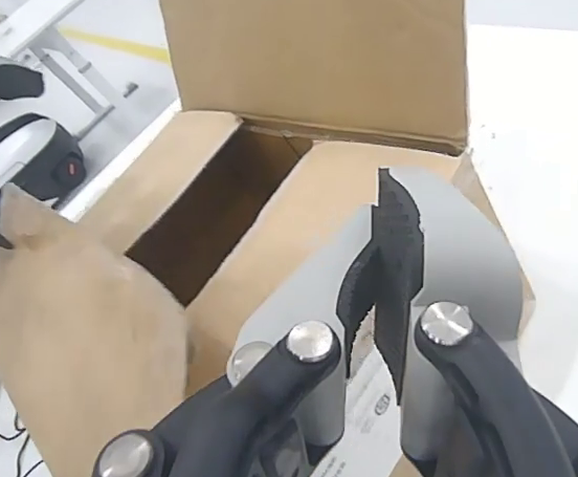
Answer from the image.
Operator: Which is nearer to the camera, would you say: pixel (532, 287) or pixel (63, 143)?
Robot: pixel (532, 287)
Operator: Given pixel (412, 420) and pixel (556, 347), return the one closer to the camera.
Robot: pixel (412, 420)
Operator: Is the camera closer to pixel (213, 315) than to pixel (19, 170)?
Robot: yes
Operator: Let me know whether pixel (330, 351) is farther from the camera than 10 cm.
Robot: no
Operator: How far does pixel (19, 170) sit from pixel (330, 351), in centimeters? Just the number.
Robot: 238.9
